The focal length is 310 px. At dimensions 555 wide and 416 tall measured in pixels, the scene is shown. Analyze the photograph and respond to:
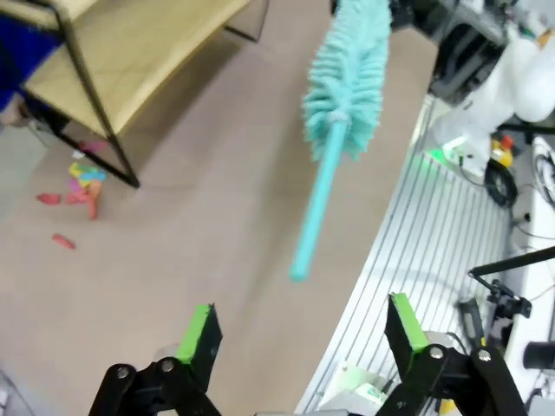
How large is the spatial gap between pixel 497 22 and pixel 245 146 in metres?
1.963

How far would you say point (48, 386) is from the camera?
35.0 cm

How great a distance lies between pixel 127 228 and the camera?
1.502ft

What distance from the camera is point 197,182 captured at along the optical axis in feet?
1.656

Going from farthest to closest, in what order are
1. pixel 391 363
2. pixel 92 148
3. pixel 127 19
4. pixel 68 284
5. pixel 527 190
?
pixel 527 190 > pixel 391 363 > pixel 92 148 > pixel 68 284 > pixel 127 19

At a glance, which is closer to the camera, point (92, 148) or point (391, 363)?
point (92, 148)

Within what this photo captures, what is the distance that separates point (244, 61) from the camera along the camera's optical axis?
59.4cm

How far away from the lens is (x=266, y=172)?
0.537 m

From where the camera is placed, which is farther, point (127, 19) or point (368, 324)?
point (368, 324)

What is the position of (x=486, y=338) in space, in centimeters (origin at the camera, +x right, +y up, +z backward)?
(57.3, -34.9, -69.6)

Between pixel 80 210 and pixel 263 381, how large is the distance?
0.402m

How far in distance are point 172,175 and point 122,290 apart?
203mm

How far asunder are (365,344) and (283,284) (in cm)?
28.8

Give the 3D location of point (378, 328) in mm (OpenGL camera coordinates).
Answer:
(218, -258, -648)

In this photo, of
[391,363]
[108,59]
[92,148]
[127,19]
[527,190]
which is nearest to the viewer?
[108,59]

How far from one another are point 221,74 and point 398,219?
525 millimetres

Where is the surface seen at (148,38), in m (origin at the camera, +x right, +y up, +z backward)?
(-0.188, 0.249, -0.375)

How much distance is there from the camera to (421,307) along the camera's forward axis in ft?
2.259

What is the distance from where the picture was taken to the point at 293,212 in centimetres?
52.8

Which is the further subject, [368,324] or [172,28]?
[368,324]

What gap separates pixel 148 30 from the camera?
37.9 centimetres

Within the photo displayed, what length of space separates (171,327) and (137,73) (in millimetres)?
364

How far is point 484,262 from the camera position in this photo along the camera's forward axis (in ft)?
2.548
